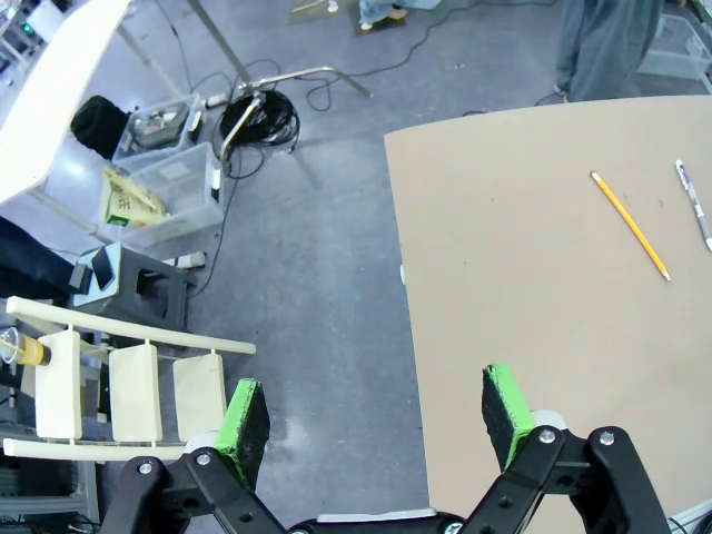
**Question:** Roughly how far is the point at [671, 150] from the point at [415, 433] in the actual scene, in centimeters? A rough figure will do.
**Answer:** Measured point to point, the point at [671, 150] and the point at [415, 433] are 109 cm apart.

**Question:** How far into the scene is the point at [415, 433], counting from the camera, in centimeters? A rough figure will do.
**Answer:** Measured from the camera, the point at [415, 433] is 123 cm away.

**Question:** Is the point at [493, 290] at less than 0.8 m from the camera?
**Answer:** Yes.

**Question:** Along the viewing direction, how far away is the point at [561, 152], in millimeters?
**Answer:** The point at [561, 152] sits 497 mm from the camera.

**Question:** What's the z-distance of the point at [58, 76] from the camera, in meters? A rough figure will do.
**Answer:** The range from the camera to the point at [58, 76] is 1.14 m.

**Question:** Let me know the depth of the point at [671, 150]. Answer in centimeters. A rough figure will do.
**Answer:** The point at [671, 150] sits 45 cm from the camera.

